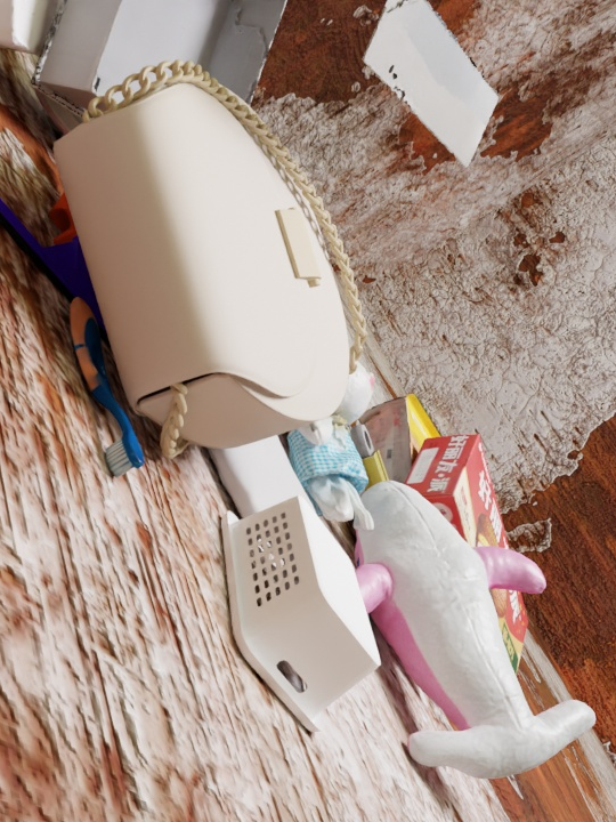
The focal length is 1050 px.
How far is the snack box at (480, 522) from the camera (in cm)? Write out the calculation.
Endpoints: (452, 435), (513, 666)
True size ≈ 23.4 cm
Size in the image = √((513 - 452)² + (666 - 435)²) = 239 px
Depth = focal length · true size / size in the image = 1050 · 23.4 / 239 = 102.8 cm
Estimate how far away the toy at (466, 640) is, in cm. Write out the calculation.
Endpoints: (402, 482), (492, 778)
True size ≈ 24.4 cm
Size in the image = √((492 - 402)² + (778 - 482)²) = 309 px
Depth = focal length · true size / size in the image = 1050 · 24.4 / 309 = 82.9 cm
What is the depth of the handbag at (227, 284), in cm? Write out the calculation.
Endpoints: (160, 63), (268, 438)
True size ≈ 23.2 cm
Size in the image = √((268 - 160)² + (438 - 63)²) = 390 px
Depth = focal length · true size / size in the image = 1050 · 23.2 / 390 = 62.5 cm
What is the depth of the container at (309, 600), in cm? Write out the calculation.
Endpoints: (250, 516), (317, 731)
True size ≈ 12.6 cm
Size in the image = √((317 - 250)² + (731 - 516)²) = 225 px
Depth = focal length · true size / size in the image = 1050 · 12.6 / 225 = 58.8 cm
